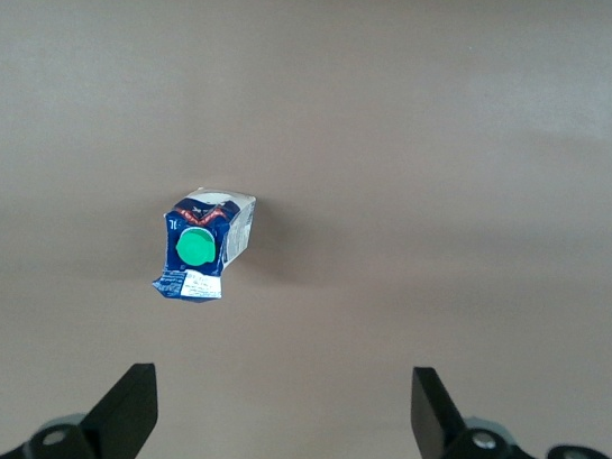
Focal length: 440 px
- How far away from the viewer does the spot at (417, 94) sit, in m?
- Approximately 0.545 meters
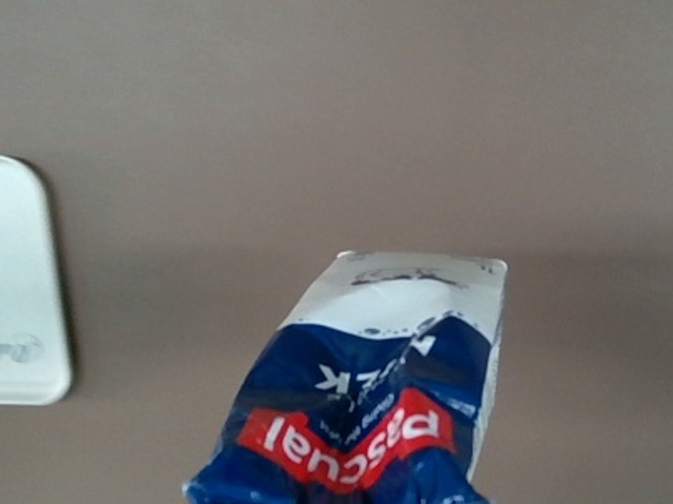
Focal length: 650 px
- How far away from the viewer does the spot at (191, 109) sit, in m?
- Approximately 0.532 meters
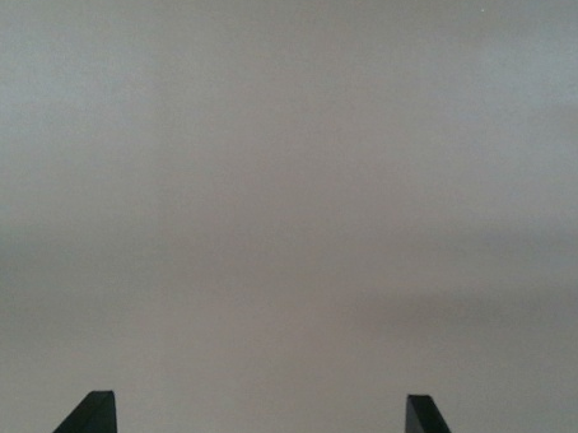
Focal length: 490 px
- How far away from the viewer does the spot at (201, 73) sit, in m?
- Approximately 0.537 meters
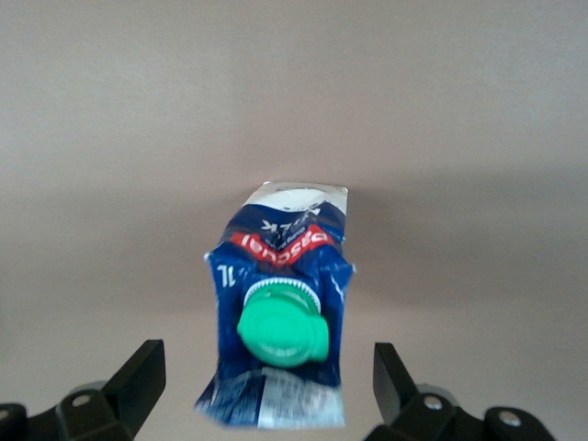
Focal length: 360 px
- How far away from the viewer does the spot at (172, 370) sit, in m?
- Approximately 0.379 meters
